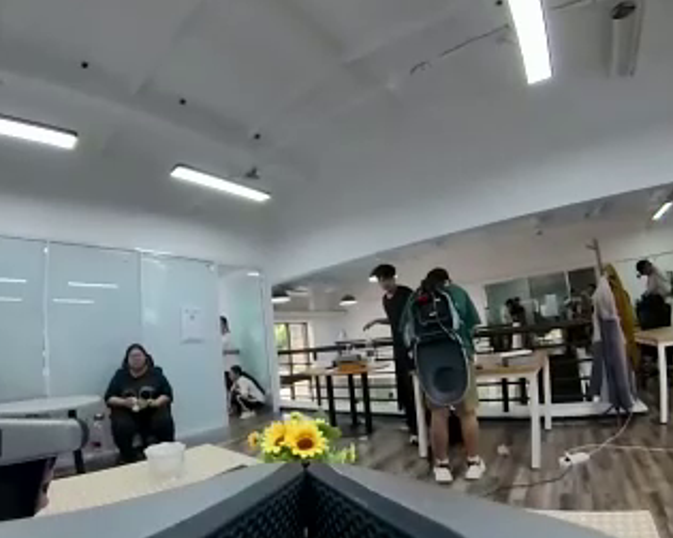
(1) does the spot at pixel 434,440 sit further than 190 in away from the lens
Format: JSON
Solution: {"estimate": false}
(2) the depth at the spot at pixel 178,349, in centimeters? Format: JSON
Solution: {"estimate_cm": 357.3}
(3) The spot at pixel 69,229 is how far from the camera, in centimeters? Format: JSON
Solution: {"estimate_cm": 281.9}
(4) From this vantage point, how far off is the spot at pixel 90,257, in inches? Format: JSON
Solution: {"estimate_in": 116.2}
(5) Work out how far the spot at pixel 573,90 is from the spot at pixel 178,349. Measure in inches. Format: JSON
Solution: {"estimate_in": 209.8}
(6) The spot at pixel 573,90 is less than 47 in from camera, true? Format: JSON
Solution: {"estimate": false}
